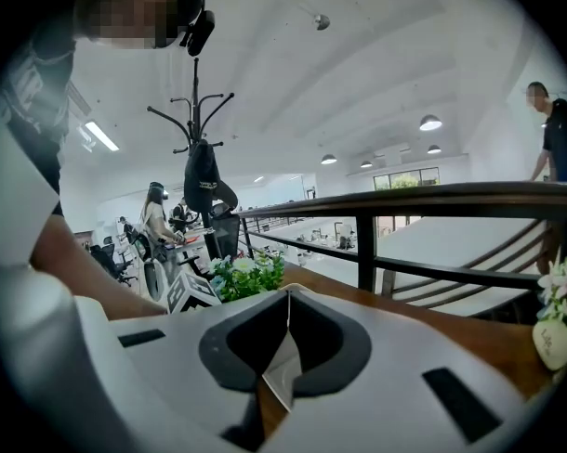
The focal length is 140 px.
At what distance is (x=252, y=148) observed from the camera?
3.753 metres

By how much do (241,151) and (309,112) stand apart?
2183 mm

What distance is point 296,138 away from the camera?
13.626 ft

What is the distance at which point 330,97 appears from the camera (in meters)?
2.541

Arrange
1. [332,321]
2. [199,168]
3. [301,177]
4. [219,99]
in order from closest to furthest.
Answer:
1. [332,321]
2. [199,168]
3. [219,99]
4. [301,177]

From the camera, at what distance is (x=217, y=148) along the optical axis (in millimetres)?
3352

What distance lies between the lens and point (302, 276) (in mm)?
542

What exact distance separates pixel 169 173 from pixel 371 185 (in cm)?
729.1

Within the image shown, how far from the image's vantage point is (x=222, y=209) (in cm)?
139.1

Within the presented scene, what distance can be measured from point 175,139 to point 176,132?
24.7 cm

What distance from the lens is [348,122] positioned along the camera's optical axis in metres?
3.482

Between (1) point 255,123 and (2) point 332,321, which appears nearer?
(2) point 332,321

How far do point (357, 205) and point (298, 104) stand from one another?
3815mm

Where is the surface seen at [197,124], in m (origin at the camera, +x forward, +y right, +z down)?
(0.468, -0.372, -0.434)

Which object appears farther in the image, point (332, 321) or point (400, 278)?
point (400, 278)

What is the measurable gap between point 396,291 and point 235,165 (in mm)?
4653

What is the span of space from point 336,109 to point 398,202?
421.2 cm

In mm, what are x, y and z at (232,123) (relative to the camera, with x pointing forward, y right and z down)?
(3093, -1355, -2702)

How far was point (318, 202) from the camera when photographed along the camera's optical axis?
1.834 feet

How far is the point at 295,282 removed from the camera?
502 millimetres

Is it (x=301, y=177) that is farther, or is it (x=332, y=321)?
(x=301, y=177)

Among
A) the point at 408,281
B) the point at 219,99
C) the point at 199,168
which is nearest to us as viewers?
the point at 199,168

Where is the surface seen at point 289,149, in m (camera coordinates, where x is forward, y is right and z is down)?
(4.244, 0.189, -2.517)
